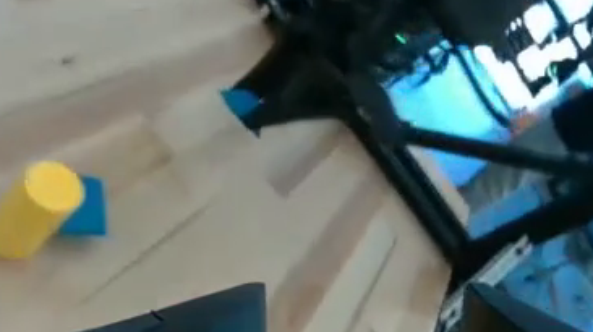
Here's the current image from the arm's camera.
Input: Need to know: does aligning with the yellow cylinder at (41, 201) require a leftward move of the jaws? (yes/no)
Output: yes
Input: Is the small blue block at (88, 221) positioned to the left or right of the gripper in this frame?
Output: left
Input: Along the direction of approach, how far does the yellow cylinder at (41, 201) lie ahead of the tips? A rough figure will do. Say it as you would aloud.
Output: six inches
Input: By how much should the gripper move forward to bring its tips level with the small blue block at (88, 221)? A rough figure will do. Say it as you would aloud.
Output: eight inches
